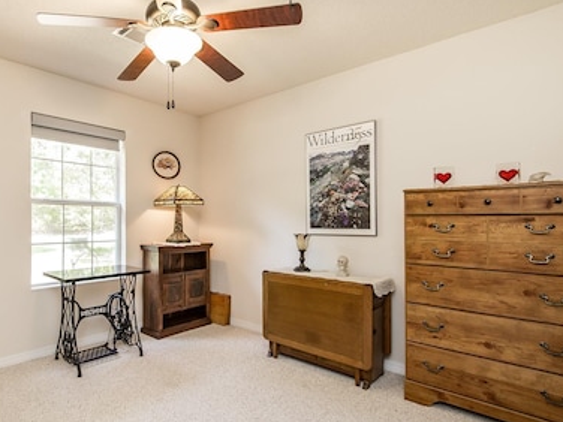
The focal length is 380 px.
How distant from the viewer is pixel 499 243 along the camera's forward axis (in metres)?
2.41

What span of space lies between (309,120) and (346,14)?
1.24m

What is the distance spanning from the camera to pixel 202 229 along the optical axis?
454cm

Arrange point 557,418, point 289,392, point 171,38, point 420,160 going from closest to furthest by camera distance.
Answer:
point 171,38 < point 557,418 < point 289,392 < point 420,160

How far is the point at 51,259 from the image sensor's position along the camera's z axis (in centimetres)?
313

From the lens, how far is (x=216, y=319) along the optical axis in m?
4.22

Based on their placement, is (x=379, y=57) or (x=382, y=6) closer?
(x=382, y=6)

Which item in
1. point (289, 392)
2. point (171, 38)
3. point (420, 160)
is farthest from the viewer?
point (420, 160)

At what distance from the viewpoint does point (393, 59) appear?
10.7 ft

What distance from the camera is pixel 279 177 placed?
154 inches

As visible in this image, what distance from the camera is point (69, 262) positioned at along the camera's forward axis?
3.28 meters

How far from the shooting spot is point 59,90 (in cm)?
313

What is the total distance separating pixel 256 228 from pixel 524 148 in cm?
228

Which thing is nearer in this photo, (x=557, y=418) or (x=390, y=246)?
(x=557, y=418)

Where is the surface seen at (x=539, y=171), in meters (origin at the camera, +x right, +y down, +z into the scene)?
(1.55, -0.24, 2.73)

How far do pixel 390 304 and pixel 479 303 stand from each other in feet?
2.72

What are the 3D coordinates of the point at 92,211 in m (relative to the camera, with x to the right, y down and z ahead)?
(-1.88, 0.01, 3.48)

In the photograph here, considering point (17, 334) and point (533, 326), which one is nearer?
point (533, 326)

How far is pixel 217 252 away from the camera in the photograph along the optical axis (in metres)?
4.39

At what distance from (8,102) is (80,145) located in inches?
28.1

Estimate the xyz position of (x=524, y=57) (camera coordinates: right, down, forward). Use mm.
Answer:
(1481, -965, 2772)

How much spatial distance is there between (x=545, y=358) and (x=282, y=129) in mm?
2650

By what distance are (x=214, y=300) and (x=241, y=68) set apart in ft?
8.11
